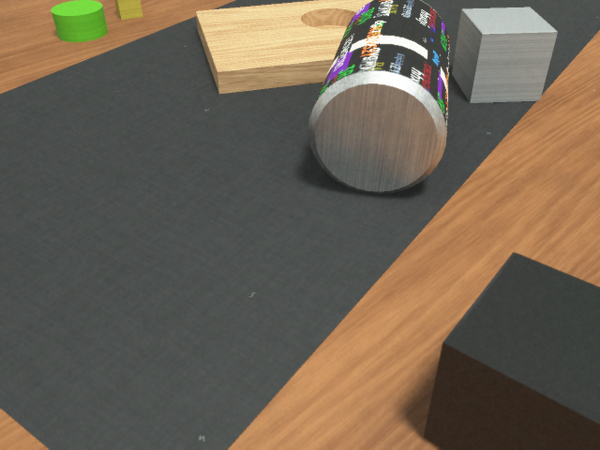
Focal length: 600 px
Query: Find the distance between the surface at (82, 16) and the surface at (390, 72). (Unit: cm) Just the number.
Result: 31
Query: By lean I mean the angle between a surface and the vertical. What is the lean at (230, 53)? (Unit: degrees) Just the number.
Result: 90
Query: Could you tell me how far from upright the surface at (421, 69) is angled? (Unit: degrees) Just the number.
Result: 58
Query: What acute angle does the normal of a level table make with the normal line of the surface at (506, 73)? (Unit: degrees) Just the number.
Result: 90
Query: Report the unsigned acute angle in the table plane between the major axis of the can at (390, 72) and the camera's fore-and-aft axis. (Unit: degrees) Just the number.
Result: 12
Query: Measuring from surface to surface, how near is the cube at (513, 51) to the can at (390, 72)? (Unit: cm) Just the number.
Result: 2
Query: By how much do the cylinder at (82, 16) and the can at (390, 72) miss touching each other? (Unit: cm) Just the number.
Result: 22
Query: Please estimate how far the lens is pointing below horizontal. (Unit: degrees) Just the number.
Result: 38
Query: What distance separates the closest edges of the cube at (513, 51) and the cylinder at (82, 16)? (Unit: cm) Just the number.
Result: 28
